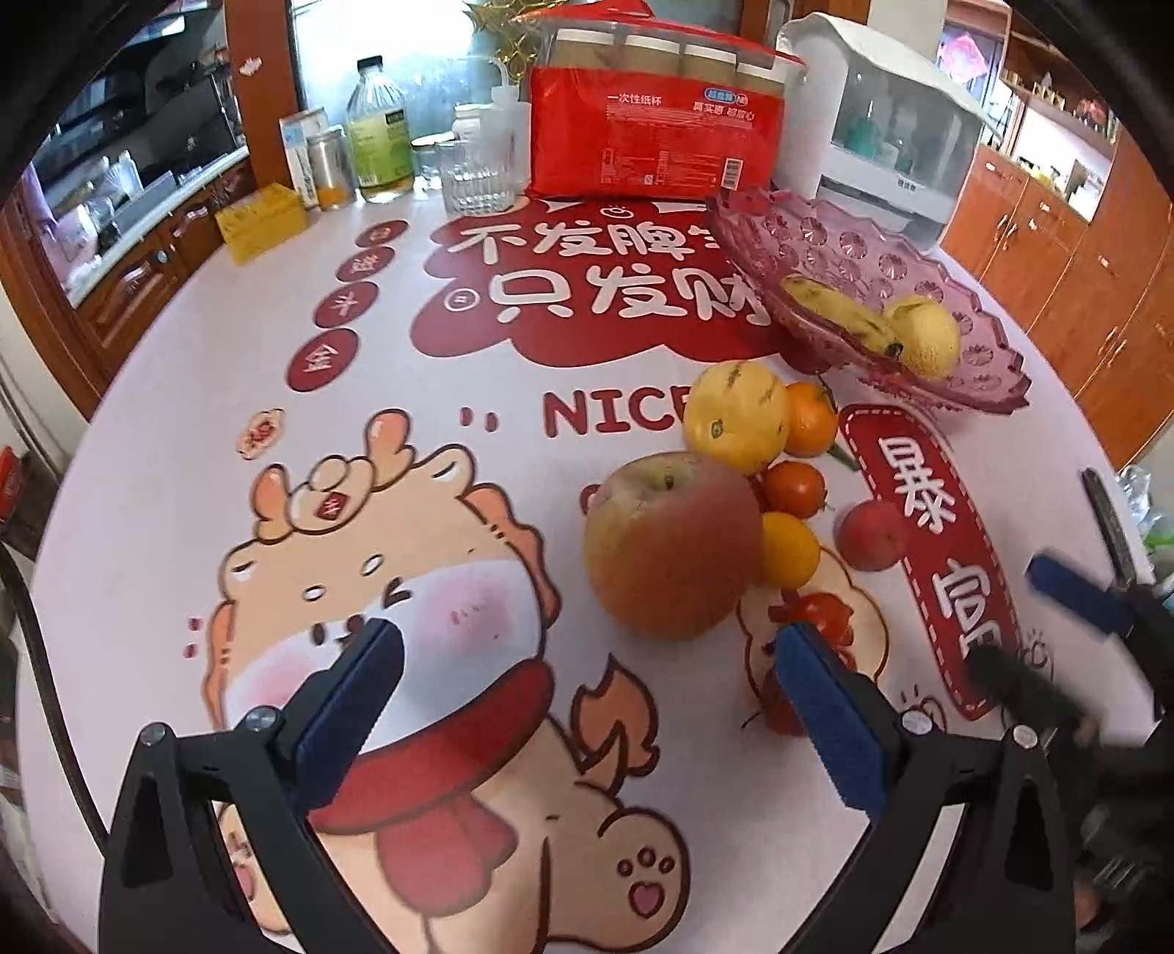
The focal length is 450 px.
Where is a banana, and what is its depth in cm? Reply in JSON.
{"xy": [866, 326], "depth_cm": 18.9}
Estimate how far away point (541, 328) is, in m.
0.28
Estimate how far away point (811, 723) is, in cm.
8.5
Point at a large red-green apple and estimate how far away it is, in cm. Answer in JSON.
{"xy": [674, 525], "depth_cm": 14.1}
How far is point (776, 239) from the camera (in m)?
0.32
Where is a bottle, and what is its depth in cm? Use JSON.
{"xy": [389, 147], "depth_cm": 36.3}
